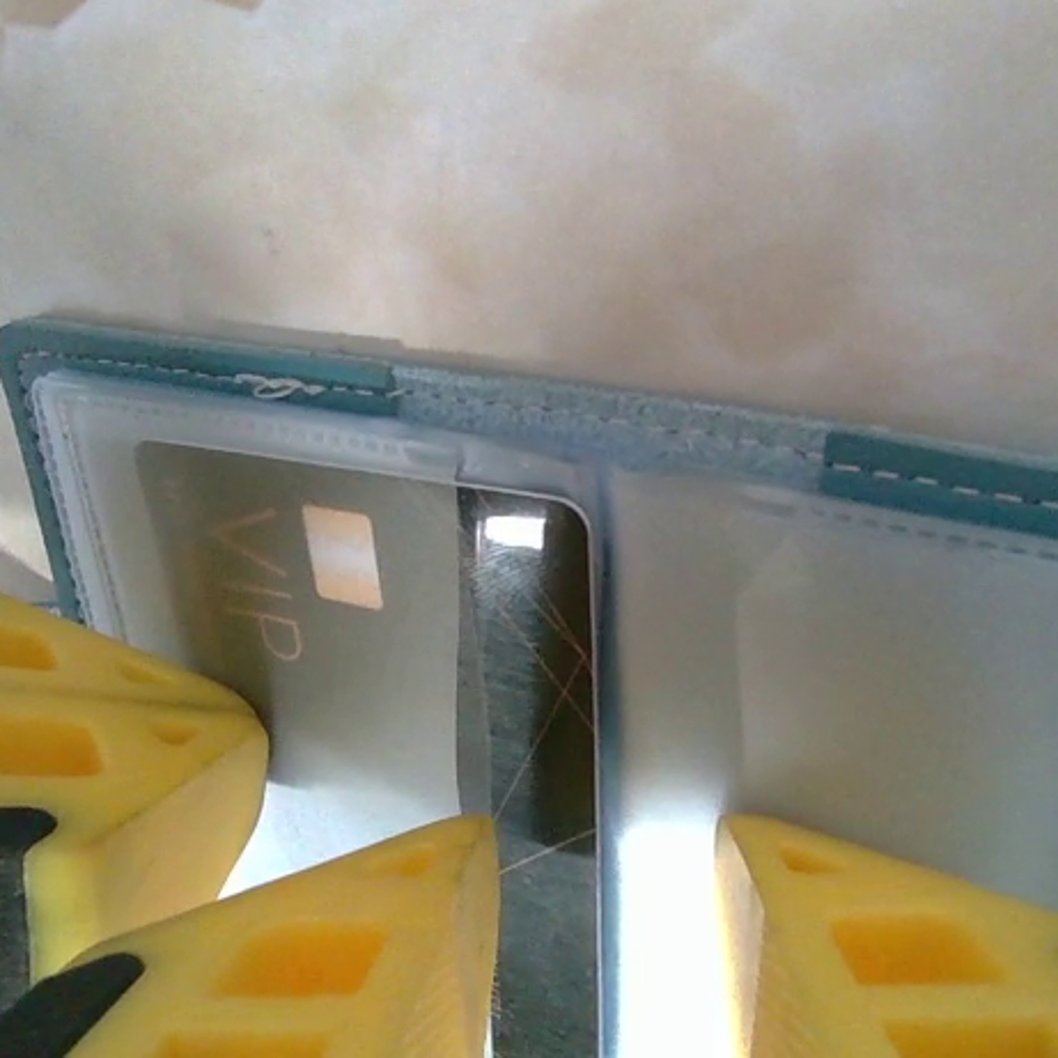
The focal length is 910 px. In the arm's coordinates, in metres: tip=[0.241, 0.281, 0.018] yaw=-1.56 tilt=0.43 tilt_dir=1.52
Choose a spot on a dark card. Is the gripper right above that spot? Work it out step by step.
Dark card: at (538, 648)
Spot straight below the gripper: (630, 824)
Error right in the picture ≈ -0.010 m
Error up in the picture ≈ 0.020 m
Picture right, in the arm's axes = (cos(yaw), sin(yaw)) = (cos(-1.56), sin(-1.56)) = (0.011, -1.000)
Picture up, in the arm's axes = (-sin(yaw), cos(yaw)) = (1.000, 0.011)
Move = error right · picture right + error up · picture up = -0.010 · (0.011, -1.000) + 0.020 · (1.000, 0.011) = (0.020, 0.010) m
Target = tip + move = (0.241, 0.281) + (0.020, 0.010) = (0.261, 0.291) m
Distance to move = √(0.020² + 0.010²) = 0.022 m
Lined up (within 0.02 m)? 0.022 ≥ 0.02, so no
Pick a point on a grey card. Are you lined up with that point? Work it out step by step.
Grey card: at (285, 579)
Spot straight below the gripper: (630, 824)
Error right in the picture ≈ -0.042 m
Error up in the picture ≈ 0.021 m
Picture right, in the arm's axes = (cos(yaw), sin(yaw)) = (cos(-1.56), sin(-1.56)) = (0.011, -1.000)
Picture up, in the arm's axes = (-sin(yaw), cos(yaw)) = (1.000, 0.011)
Move = error right · picture right + error up · picture up = -0.042 · (0.011, -1.000) + 0.021 · (1.000, 0.011) = (0.021, 0.042) m
Target = tip + move = (0.241, 0.281) + (0.021, 0.042) = (0.262, 0.323) m
Distance to move = √(0.021² + 0.042²) = 0.047 m
Lined up (within 0.02 m)? 0.047 ≥ 0.02, so no
